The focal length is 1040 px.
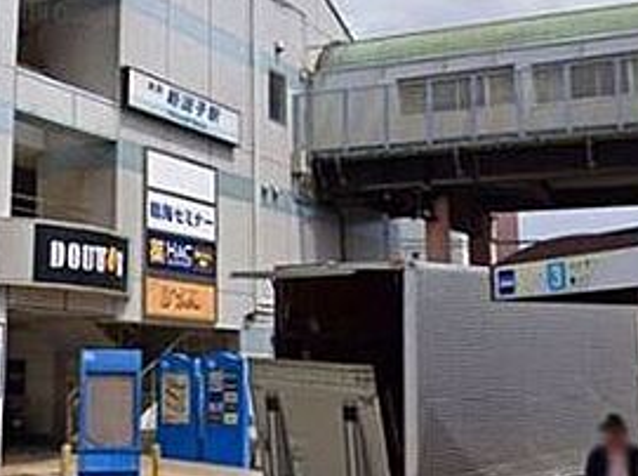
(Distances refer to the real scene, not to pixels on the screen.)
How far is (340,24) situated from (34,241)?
1918 cm

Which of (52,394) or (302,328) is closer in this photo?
(302,328)

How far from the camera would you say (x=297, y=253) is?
29.6 meters

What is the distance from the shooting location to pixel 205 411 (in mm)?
21615

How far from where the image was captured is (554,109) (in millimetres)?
28412

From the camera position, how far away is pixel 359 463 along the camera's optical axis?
10400mm

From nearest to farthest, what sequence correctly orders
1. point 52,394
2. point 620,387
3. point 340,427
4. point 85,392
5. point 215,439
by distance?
1. point 340,427
2. point 620,387
3. point 85,392
4. point 215,439
5. point 52,394

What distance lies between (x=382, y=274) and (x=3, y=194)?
11075 mm

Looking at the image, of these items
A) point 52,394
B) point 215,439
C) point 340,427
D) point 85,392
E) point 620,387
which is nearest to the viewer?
point 340,427

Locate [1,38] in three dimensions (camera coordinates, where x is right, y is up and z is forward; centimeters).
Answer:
(-614, 384, 1958)

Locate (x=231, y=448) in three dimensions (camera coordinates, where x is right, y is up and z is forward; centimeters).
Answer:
(-176, -422, 2102)

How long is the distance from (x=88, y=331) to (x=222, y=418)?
17.8 feet

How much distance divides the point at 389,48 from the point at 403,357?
74.0 feet

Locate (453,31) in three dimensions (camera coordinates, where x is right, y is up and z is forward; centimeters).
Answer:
(404, 625, 3183)

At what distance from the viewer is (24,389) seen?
2650 cm

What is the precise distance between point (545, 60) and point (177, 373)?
13.5 metres

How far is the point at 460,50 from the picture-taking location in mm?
30594

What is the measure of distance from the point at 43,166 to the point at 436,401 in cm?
1586

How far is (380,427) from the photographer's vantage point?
10245mm

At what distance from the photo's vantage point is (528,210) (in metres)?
34.9

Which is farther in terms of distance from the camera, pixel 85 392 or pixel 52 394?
pixel 52 394

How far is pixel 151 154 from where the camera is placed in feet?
76.4

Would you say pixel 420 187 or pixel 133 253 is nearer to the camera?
pixel 133 253
